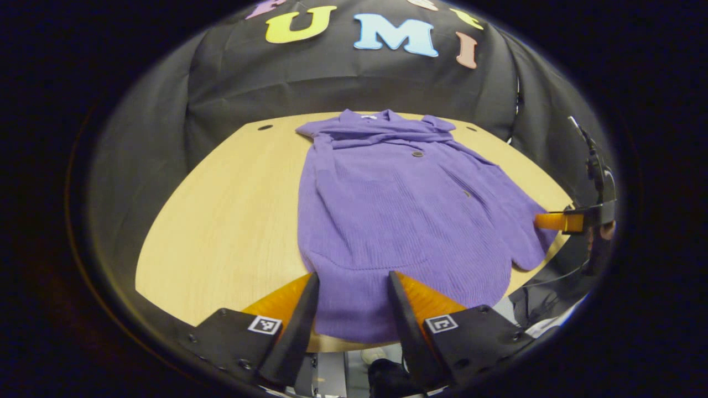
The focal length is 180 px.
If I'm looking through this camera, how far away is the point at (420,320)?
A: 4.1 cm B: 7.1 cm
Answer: B
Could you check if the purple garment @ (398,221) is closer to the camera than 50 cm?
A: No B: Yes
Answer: B
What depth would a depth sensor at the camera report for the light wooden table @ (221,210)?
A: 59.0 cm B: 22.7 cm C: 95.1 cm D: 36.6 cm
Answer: B
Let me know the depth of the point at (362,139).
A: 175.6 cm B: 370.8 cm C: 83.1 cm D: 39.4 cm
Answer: D
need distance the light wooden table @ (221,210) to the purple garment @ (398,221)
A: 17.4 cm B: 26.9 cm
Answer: B
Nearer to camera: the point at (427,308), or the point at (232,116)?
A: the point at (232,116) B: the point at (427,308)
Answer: B
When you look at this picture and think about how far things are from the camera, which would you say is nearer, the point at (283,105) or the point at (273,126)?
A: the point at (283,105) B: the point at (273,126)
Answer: B
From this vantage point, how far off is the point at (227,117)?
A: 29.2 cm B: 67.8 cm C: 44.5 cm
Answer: B
